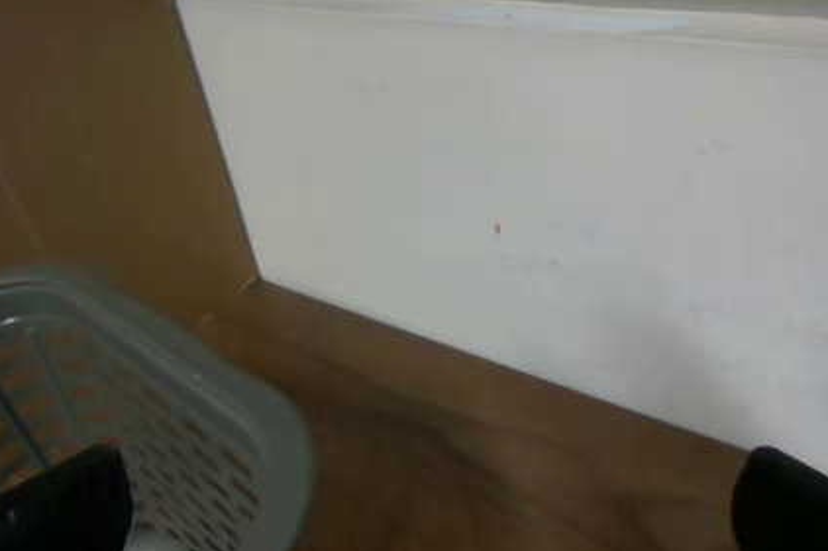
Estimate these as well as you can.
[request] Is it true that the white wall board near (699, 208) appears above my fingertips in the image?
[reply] Yes
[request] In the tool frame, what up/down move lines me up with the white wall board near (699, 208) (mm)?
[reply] Down 100 millimetres
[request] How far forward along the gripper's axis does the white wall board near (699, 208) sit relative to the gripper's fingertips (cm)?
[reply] ~36.3 centimetres
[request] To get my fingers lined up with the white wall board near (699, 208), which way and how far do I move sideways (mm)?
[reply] Right 199 millimetres
